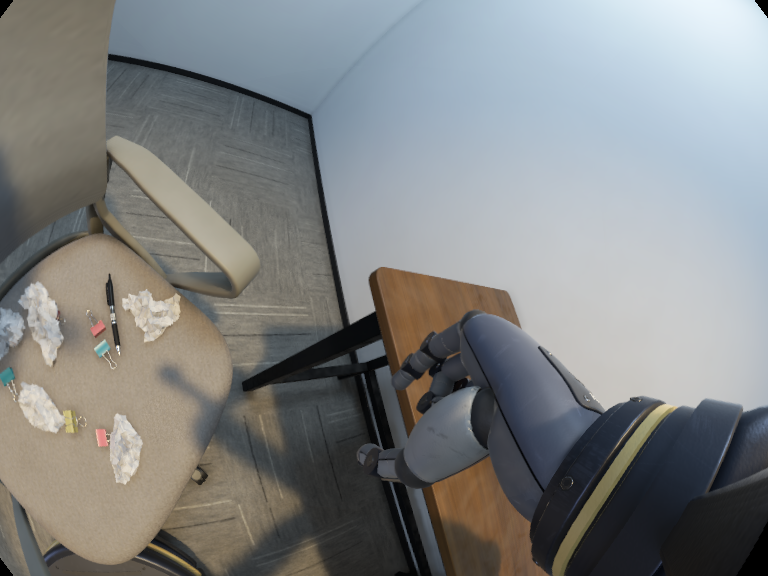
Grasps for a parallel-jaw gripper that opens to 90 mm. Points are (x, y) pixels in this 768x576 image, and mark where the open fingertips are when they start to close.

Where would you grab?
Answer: [[27, 332], [61, 306]]

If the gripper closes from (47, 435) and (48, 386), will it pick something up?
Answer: Yes

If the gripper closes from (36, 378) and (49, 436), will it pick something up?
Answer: Yes

